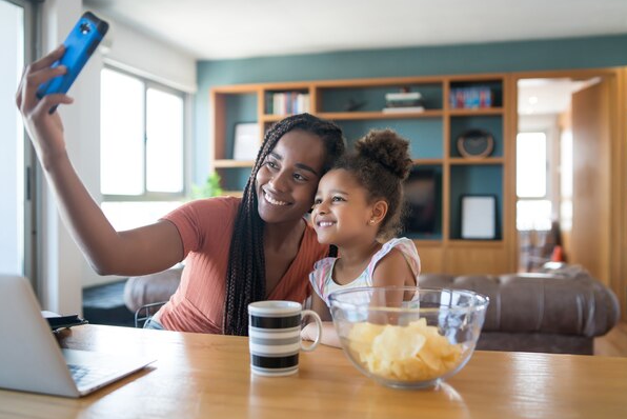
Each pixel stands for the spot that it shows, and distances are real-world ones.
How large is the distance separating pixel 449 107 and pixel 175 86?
112 inches

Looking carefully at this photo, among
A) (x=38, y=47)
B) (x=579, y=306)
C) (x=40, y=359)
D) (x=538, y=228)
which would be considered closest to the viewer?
(x=40, y=359)

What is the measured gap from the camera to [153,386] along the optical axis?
0.83 meters

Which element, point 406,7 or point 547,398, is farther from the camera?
point 406,7

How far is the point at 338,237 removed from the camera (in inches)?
58.7

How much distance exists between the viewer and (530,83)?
703 centimetres

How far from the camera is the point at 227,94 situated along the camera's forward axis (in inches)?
257

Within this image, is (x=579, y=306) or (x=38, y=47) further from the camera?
(x=38, y=47)

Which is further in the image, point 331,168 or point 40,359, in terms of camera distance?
point 331,168

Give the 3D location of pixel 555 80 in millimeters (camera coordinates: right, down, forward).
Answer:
(2334, -1240, 5511)

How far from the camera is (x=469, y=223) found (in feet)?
18.9

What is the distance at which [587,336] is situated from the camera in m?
2.39

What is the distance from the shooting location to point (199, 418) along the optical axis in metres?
0.71

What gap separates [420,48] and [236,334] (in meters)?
5.00

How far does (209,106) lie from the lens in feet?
21.2

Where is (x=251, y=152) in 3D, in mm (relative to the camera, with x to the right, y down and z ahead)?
(-678, -631, 6292)

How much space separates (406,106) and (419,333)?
16.8 ft

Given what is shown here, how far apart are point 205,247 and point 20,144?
2.65 meters

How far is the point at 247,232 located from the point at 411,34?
435 centimetres

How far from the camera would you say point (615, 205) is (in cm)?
534

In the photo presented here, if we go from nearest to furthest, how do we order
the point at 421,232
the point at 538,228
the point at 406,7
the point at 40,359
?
the point at 40,359 < the point at 406,7 < the point at 421,232 < the point at 538,228

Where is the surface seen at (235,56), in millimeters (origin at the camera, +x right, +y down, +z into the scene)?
(-859, -1678, 6266)

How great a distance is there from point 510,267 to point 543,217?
16.4 ft
